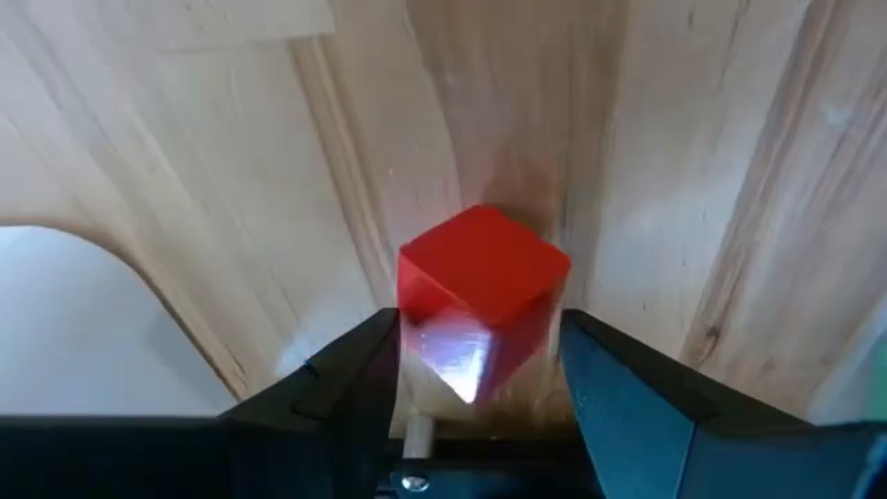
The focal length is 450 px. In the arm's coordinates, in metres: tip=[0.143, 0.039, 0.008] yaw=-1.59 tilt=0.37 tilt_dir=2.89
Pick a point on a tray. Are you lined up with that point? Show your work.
Tray: pixel (83, 319)
Where the gripper would land: (488, 331)
Offset right in the picture ≈ -0.115 m
Offset up in the picture ≈ -0.010 m (as if seen from straight overhead; perspective puts the point's pixel above the landing spot)
Picture right, in the arm's axes = (cos(yaw), sin(yaw)) = (cos(-1.59), sin(-1.59)) = (-0.019, -1.000)
Picture up, in the arm's axes = (-sin(yaw), cos(yaw)) = (1.000, -0.019)
Move = offset right * picture right + offset up * picture up = -0.115 * (-0.019, -1.000) + (-0.010) * (1.000, -0.019) = (-0.008, 0.115) m
Goal = tip + move = (0.143, 0.039) + (-0.008, 0.115) = (0.135, 0.154) m
Length of the move = sqrt((-0.008)^2 + 0.115^2) = 0.115 m
Lined up (within 0.02 m)? 0.115 >= 0.02, so no
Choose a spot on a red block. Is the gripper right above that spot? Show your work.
Red block: pixel (482, 300)
Where the gripper would land: (488, 331)
Offset right in the picture ≈ -0.001 m
Offset up in the picture ≈ 0.020 m
Picture right, in the arm's axes = (cos(yaw), sin(yaw)) = (cos(-1.59), sin(-1.59)) = (-0.019, -1.000)
Picture up, in the arm's axes = (-sin(yaw), cos(yaw)) = (1.000, -0.019)
Move = offset right * picture right + offset up * picture up = -0.001 * (-0.019, -1.000) + 0.020 * (1.000, -0.019) = (0.020, 0.001) m
Goal = tip + move = (0.143, 0.039) + (0.020, 0.001) = (0.163, 0.040) m
Length of the move = sqrt(0.020^2 + 0.001^2) = 0.02002 m
Lined up (within 0.02 m)? 0.02002 >= 0.02, so no
